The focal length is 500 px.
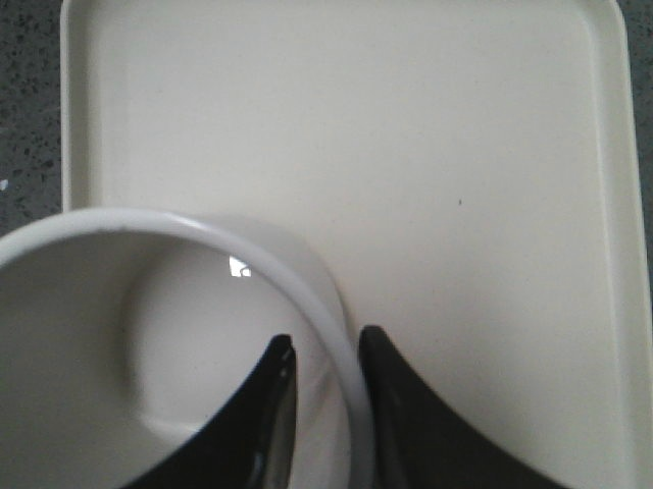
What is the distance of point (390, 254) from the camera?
0.654 ft

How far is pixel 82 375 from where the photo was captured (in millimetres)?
156

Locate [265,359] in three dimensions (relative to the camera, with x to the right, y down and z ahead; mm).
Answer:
(-11, 25, 99)

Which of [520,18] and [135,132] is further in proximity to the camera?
[520,18]

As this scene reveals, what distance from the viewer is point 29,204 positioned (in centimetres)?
18.5

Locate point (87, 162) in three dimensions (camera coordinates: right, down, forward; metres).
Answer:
(-0.086, -0.026, 0.185)

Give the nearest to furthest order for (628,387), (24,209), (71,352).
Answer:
(71,352), (24,209), (628,387)

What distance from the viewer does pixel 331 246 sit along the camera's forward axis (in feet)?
0.65

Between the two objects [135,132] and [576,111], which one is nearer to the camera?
[135,132]

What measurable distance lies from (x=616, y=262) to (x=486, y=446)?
0.566ft

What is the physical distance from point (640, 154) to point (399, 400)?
0.639 feet

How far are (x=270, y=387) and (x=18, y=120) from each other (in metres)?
0.16

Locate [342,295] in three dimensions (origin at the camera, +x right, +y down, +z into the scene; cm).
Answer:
(0.7, 2.5, 19.6)

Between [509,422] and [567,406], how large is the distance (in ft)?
0.08

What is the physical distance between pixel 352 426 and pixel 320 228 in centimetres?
10.7

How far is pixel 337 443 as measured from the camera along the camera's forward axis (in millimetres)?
141

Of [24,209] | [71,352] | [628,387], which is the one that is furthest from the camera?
[628,387]

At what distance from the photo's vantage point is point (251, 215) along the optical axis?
19.3cm

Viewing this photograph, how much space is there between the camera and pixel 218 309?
0.613 feet

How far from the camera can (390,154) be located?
0.663ft

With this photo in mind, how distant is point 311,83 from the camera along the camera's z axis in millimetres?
200

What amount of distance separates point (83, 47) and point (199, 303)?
0.339 ft

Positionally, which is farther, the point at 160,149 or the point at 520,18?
the point at 520,18
